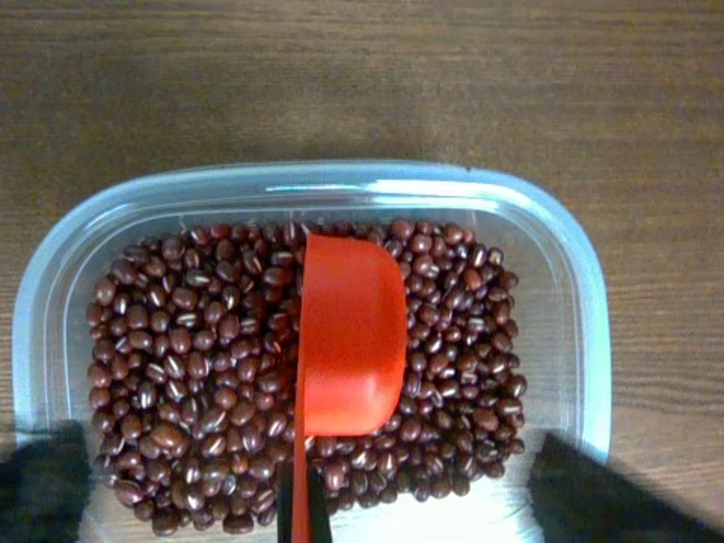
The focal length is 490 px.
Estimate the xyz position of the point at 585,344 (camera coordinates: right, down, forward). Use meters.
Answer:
(0.065, 0.021, 0.148)

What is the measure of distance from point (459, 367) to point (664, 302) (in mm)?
131

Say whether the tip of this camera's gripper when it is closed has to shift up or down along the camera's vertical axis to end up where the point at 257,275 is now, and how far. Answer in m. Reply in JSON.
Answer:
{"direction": "up", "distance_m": 0.033}

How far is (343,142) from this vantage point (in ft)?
0.676

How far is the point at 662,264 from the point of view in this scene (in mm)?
242

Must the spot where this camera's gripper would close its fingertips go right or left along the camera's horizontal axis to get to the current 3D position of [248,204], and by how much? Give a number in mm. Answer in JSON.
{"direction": "left", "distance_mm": 23}

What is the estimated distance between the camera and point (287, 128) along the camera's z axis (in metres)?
0.200

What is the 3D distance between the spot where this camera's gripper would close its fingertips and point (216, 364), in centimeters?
6.0

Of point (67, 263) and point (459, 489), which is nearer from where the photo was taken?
point (67, 263)

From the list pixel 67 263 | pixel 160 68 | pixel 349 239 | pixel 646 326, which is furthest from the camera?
pixel 646 326

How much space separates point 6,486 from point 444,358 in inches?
5.15

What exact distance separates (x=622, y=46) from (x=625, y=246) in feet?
0.306

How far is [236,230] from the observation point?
14.8 centimetres

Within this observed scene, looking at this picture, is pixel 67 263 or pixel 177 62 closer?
pixel 67 263

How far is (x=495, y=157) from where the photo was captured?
222mm

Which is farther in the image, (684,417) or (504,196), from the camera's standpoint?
(684,417)

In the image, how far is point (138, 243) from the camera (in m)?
0.138

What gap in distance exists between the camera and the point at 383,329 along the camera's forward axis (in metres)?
0.140

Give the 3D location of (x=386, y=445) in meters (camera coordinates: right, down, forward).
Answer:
(0.008, 0.057, 0.161)

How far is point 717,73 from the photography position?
249 mm

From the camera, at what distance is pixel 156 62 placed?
18.8 cm

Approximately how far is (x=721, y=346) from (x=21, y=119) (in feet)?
1.067

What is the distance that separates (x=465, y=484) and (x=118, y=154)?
17.6 cm

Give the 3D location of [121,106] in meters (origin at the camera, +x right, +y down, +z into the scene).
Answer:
(-0.095, -0.065, 0.185)

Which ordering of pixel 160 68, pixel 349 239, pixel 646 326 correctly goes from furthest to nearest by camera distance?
1. pixel 646 326
2. pixel 160 68
3. pixel 349 239

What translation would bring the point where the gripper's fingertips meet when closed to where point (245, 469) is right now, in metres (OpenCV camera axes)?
(-0.026, 0.025, 0.049)

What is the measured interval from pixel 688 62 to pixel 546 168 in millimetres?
91
